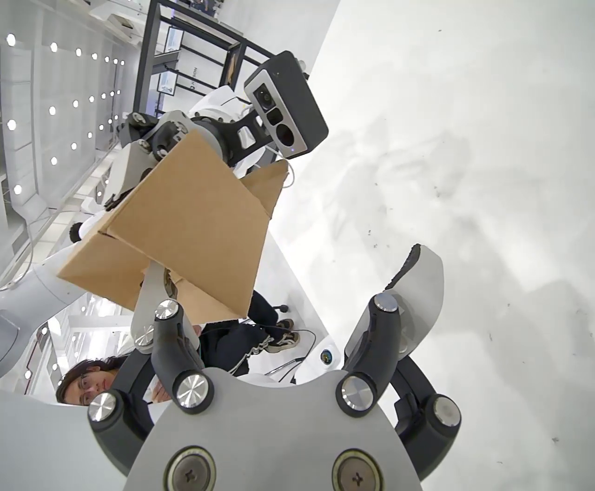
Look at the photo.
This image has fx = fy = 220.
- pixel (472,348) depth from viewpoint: 19.0 cm
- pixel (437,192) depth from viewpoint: 23.4 cm
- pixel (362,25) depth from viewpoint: 35.1 cm
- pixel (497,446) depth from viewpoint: 16.0 cm
